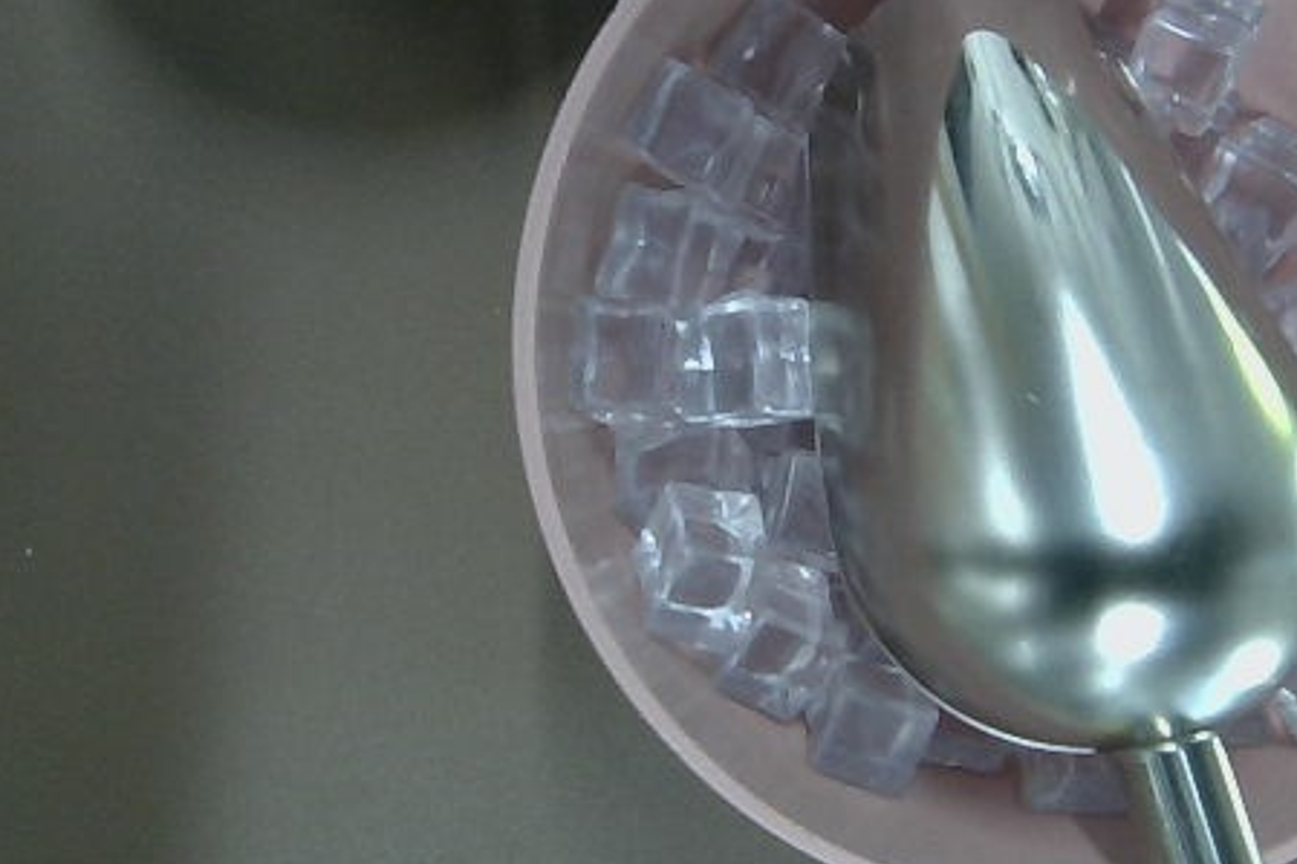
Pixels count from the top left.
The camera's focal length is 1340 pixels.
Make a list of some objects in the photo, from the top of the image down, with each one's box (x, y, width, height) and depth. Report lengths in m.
clear ice cube: [595, 185, 179, 121]; 0.269 m
clear ice cube: [679, 292, 136, 136]; 0.264 m
clear ice cube: [572, 298, 110, 127]; 0.262 m
clear ice cube: [615, 425, 142, 101]; 0.264 m
clear ice cube: [760, 451, 78, 118]; 0.262 m
clear ice cube: [636, 483, 127, 118]; 0.256 m
clear ice cube: [716, 555, 116, 165]; 0.259 m
clear ice cube: [809, 659, 130, 136]; 0.256 m
clear ice cube: [921, 711, 93, 63]; 0.266 m
clear ice cube: [1017, 748, 112, 67]; 0.264 m

